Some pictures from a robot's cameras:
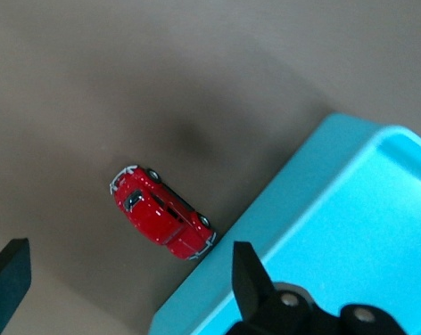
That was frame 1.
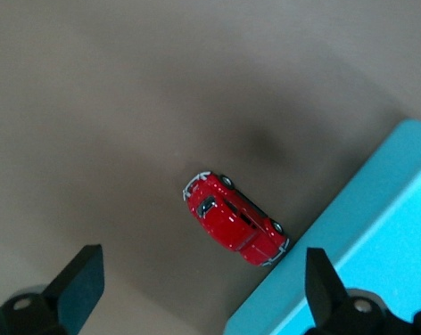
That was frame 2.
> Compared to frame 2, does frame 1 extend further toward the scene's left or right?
Right
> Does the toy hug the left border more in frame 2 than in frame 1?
No
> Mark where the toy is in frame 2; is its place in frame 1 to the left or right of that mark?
Left
